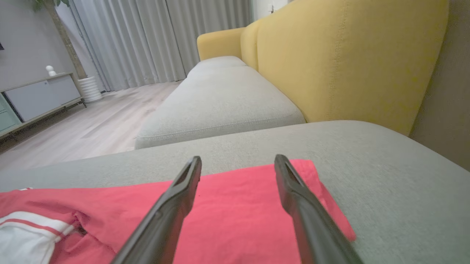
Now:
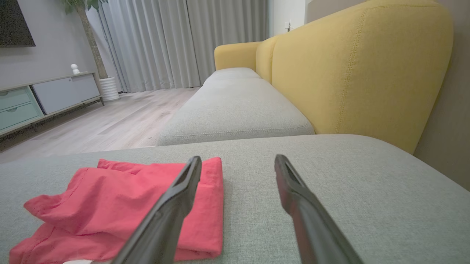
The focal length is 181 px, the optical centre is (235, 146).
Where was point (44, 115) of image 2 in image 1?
[22, 122]
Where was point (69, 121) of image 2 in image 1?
[51, 126]
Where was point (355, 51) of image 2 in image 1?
[344, 27]
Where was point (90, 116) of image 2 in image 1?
[71, 120]
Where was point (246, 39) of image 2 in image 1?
[229, 26]
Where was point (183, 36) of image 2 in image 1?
[163, 27]
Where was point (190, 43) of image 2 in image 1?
[171, 34]
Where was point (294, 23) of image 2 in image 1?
[277, 4]
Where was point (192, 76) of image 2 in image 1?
[177, 68]
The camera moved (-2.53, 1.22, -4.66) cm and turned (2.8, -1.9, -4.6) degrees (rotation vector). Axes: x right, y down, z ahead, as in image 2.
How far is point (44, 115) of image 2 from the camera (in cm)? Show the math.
In image 1: (22, 122)
Lens distortion: too large to triangulate
Depth by eye ≈ 179.5 cm
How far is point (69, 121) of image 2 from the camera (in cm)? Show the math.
In image 1: (51, 126)
Lens distortion: too large to triangulate
Depth by eye ≈ 208.7 cm
